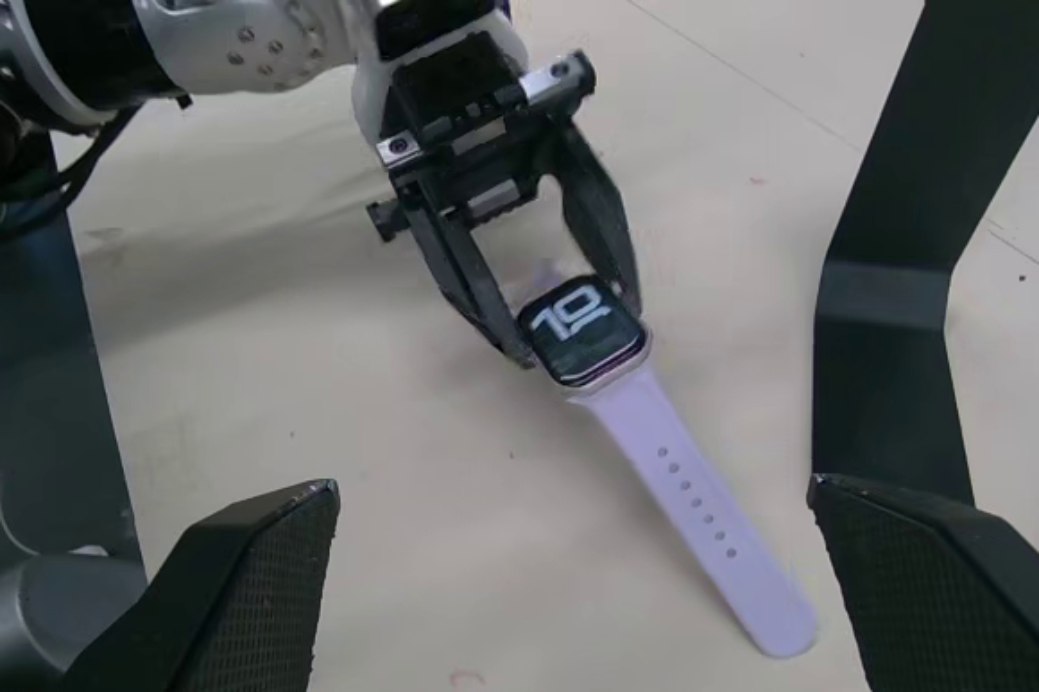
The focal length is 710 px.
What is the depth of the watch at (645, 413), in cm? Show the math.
Actual span ≈ 13.8 cm
Opposite edges: (551, 290), (814, 634)
Span in the image = √((814 − 551)² + (634 − 290)²) = 433 px
Distance = focal length × actual span / span in the image = 710 × 13.8 / 433 = 22.6 cm
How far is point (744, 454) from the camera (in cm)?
26.3
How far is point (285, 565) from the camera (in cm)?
7.9
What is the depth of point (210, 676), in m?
0.061
